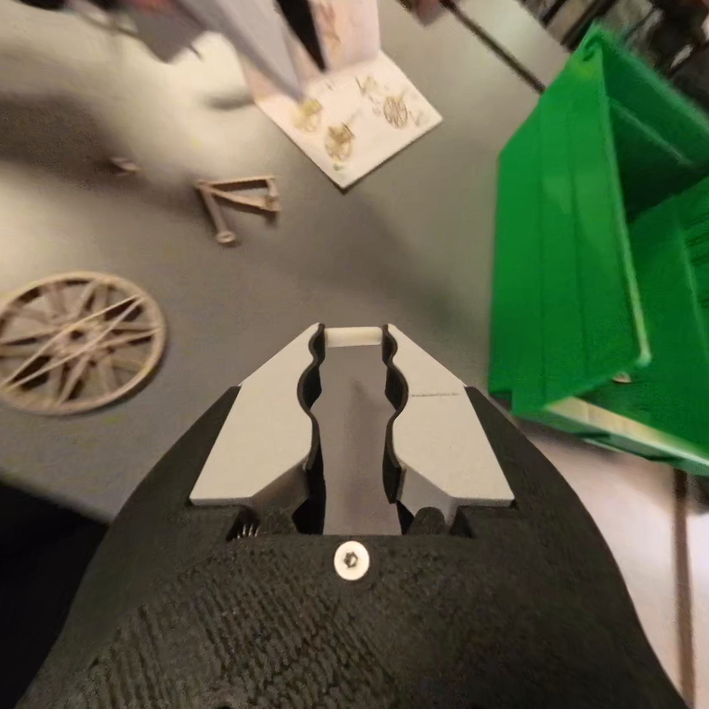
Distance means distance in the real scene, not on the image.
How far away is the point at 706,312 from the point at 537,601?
37.1 cm

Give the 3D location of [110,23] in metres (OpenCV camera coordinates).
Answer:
(-0.157, -0.213, 0.191)

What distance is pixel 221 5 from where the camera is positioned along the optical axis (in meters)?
0.109

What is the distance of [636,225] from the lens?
34.3cm

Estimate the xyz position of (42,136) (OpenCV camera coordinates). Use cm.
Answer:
(-16.7, -11.6, 15.9)

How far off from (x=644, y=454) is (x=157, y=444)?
31.7 cm

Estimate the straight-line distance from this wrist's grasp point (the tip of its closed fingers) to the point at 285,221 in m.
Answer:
0.100

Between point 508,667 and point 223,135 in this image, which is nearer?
point 508,667

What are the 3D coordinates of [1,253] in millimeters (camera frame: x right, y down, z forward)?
(-165, -47, 139)

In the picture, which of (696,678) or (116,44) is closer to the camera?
(116,44)

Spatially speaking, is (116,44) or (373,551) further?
(116,44)

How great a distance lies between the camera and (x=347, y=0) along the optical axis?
0.243 meters

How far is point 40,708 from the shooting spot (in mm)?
39

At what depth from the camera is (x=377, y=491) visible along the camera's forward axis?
0.569 feet

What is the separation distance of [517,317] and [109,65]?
1.015ft

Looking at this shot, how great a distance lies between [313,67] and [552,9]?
8.268ft

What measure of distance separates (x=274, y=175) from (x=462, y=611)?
0.240 metres

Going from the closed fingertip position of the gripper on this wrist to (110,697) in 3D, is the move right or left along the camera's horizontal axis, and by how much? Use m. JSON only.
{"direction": "left", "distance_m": 0.030}

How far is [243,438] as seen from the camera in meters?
0.077

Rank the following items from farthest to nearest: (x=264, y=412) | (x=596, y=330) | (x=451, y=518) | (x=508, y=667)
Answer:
(x=596, y=330) → (x=264, y=412) → (x=451, y=518) → (x=508, y=667)

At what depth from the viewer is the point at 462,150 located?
0.294m

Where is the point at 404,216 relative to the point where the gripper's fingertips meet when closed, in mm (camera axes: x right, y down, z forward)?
(41, -98, 88)

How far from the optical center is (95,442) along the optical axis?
133 millimetres

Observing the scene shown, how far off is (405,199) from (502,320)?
0.414ft

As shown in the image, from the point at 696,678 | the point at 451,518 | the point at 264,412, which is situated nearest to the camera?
the point at 451,518

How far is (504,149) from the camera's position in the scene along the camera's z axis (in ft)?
0.996

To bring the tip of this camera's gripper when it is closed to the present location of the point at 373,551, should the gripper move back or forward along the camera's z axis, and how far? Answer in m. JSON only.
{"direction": "back", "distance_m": 0.102}
